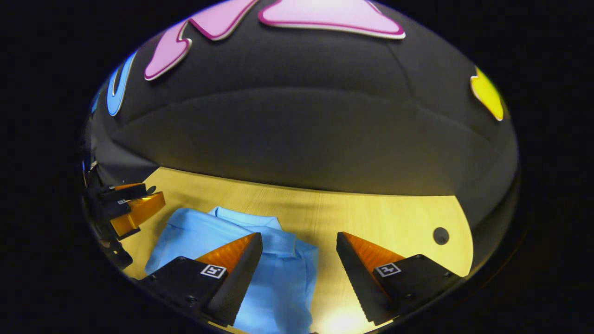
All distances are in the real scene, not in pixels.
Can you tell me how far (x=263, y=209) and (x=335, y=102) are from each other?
0.248 metres

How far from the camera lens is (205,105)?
157 mm

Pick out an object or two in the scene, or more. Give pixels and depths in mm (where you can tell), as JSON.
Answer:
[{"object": "shirt", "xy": [278, 273], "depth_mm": 162}, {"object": "worktop", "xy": [440, 235]}]

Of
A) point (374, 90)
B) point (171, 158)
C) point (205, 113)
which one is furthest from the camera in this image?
point (171, 158)

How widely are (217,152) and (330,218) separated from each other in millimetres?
252

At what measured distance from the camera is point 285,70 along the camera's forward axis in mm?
115

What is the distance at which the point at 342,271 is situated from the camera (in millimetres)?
168

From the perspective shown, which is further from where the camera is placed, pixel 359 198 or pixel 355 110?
pixel 359 198

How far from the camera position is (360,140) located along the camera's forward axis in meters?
0.177

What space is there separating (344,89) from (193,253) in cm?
35.1

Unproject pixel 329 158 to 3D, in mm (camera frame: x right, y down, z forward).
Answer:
(47, -20, 218)

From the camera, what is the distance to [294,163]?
243 mm

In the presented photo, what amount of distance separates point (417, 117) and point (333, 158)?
0.460ft

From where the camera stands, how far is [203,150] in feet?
0.832

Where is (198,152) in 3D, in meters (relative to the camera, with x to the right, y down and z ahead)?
(-0.212, -0.044, 0.266)

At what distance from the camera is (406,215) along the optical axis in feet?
0.745

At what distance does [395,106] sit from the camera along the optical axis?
0.125m

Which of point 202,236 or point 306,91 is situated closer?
point 306,91
